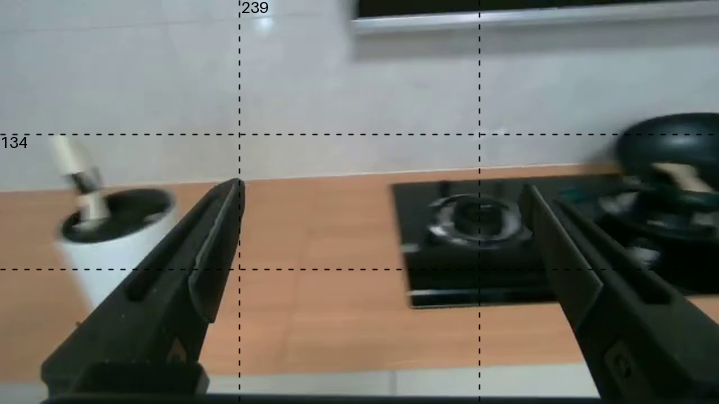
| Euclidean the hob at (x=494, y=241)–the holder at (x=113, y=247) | 0.62 m. |
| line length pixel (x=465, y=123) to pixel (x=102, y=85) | 0.90 m. |
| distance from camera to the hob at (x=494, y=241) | 0.70 m. |
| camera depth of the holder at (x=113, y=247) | 0.44 m. |
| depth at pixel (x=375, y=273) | 0.65 m. |
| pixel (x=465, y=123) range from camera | 0.94 m. |
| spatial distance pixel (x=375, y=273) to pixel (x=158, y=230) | 0.35 m. |
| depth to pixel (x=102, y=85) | 0.88 m. |
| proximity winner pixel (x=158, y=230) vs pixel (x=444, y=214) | Pixel (x=158, y=230). |
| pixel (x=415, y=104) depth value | 0.91 m. |
